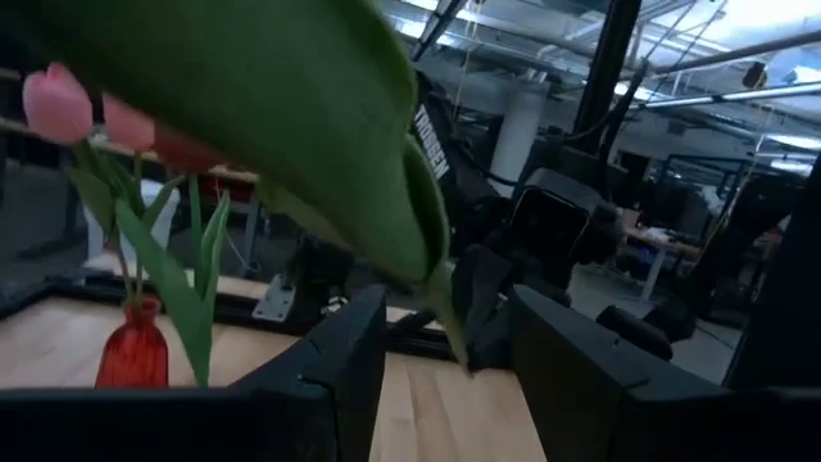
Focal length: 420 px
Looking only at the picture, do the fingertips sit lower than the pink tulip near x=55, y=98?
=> yes
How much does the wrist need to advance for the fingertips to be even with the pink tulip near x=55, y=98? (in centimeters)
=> 15.9
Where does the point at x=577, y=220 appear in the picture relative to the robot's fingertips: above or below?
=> above
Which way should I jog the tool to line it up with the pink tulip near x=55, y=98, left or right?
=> left
